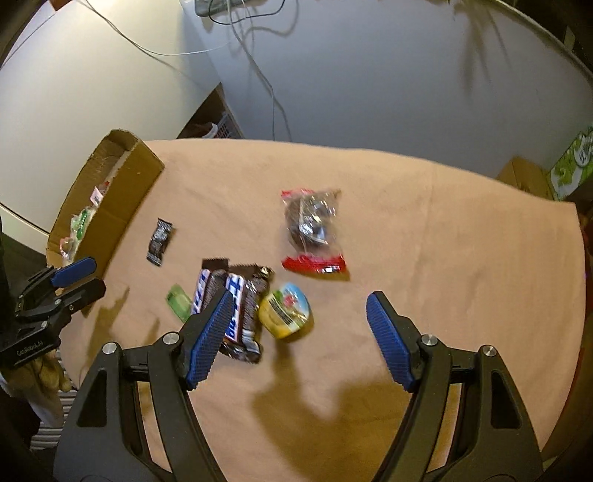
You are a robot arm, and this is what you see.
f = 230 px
the green packet at <179, 302> to the spot at <305, 268> straight line (cm): 13.0
the cardboard box at <122, 193> to the dark cake at <312, 230> straight line (cm): 24.7
the yellow cup at <286, 310> to the small black packet at <159, 241> straight line (cm): 16.2
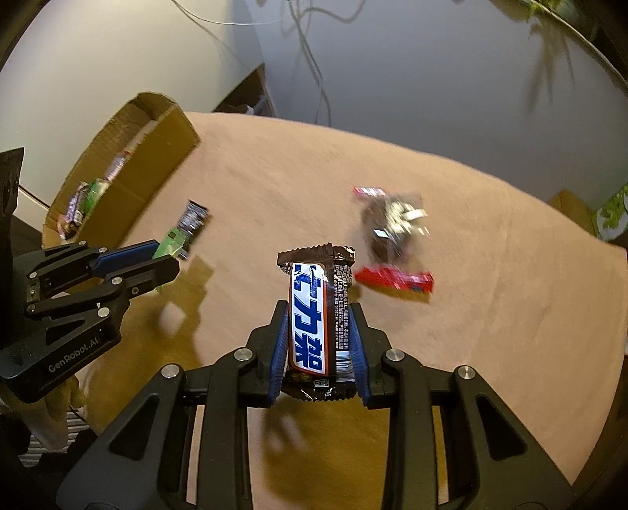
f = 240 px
the red packet at <395, 278> to the spot at <150, 294> straight line (cm): 20.7
the spot at <240, 212> to the spot at <221, 312> straight line (cm): 8.5
the spot at <184, 69> to the spot at <125, 208> straight line (cm): 36.3
